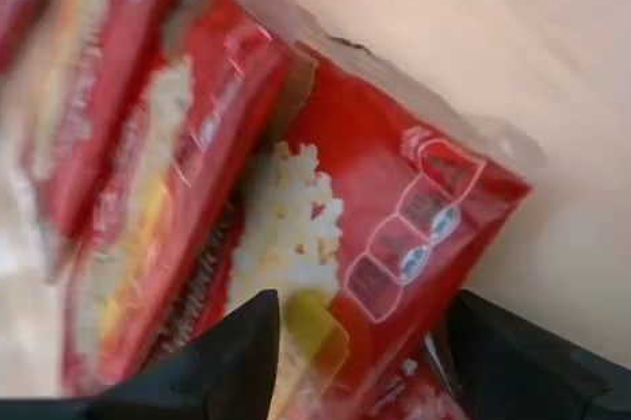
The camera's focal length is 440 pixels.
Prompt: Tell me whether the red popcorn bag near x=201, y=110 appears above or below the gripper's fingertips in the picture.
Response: The red popcorn bag near x=201, y=110 appears above the gripper's fingertips in the picture.

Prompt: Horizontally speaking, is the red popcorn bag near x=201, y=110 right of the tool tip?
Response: No.

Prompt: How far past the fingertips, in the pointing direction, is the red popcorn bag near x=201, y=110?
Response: About 3.7cm, forward only.

